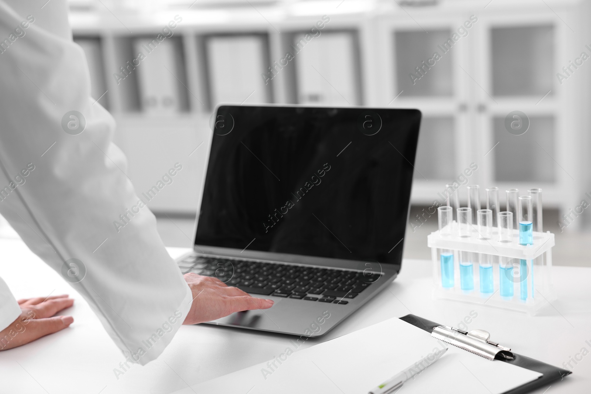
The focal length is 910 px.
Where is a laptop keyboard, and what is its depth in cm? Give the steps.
Position in the image: (283, 279)
Edges: (178, 265), (368, 286)
Apparent size = sqrt((368 - 178)^2 + (286 - 265)^2) = 191 px
Real size: about 26.8 cm
Depth = focal length * real size / apparent size = 910 * 26.8 / 191 = 127.7 cm
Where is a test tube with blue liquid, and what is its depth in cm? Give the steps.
Position in the image: (525, 239)
Edges: (523, 299), (526, 195)
Apparent size = sqrt((526 - 523)^2 + (299 - 195)^2) = 104 px
Real size: about 13.2 cm
Depth = focal length * real size / apparent size = 910 * 13.2 / 104 = 115.5 cm
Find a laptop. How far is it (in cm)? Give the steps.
Position in the image: (305, 209)
Edges: (232, 325), (367, 109)
Apparent size = sqrt((367 - 232)^2 + (325 - 109)^2) = 255 px
Real size: about 37.9 cm
Depth = focal length * real size / apparent size = 910 * 37.9 / 255 = 135.3 cm
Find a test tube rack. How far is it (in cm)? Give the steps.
Position in the image: (499, 252)
Edges: (431, 257), (551, 277)
Apparent size = sqrt((551 - 431)^2 + (277 - 257)^2) = 122 px
Real size: about 15.6 cm
Depth = focal length * real size / apparent size = 910 * 15.6 / 122 = 116.4 cm
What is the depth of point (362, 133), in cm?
134.5
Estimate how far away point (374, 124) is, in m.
1.339
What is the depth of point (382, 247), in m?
1.308
